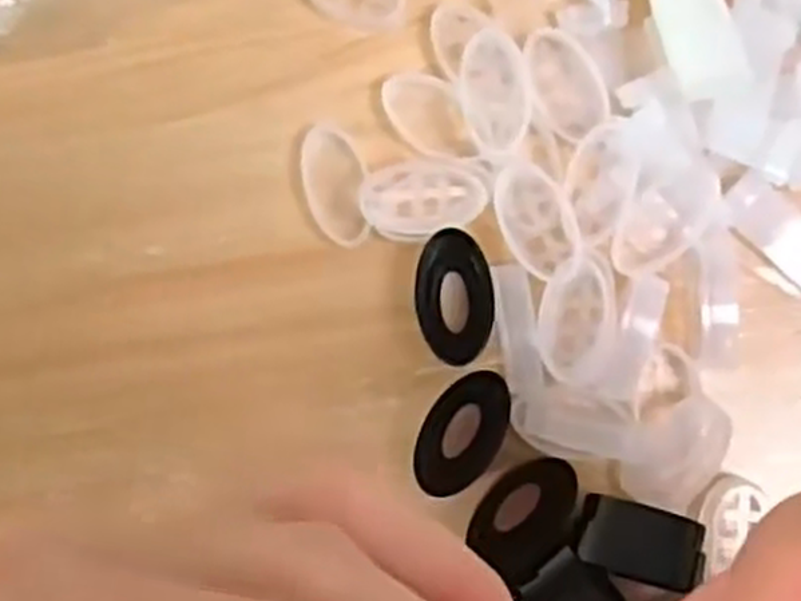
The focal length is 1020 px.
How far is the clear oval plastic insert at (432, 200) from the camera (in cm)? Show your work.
Edge pixels: (364, 217), (482, 178)
Real size ≈ 3.3 cm
Apparent size = √((482 − 364)² + (217 − 178)²) = 124 px
Distance from the camera = focal length × real size / apparent size = 1020 × 3.3 / 124 = 27.1 cm
